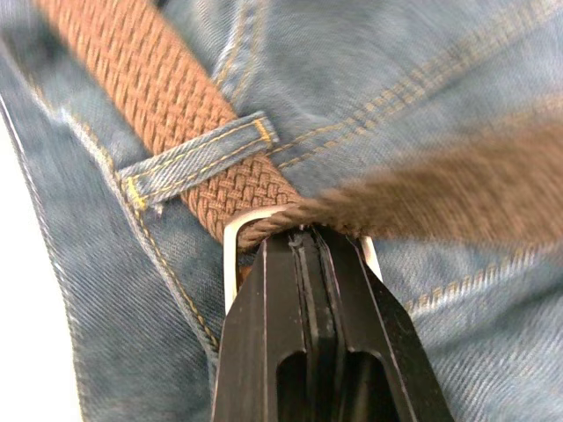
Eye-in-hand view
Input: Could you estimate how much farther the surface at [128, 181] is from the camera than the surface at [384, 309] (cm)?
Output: 4.9
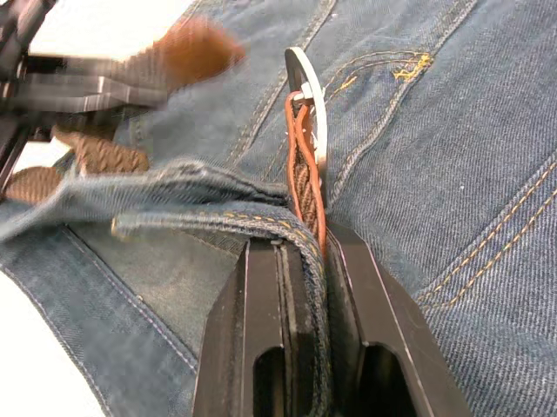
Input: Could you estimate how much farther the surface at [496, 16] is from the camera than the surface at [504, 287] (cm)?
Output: 5.1
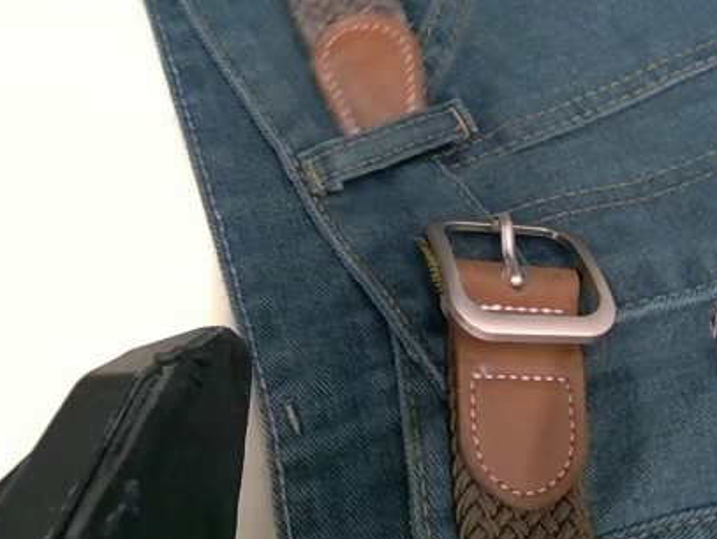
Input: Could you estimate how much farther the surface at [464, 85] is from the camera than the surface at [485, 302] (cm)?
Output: 5.5
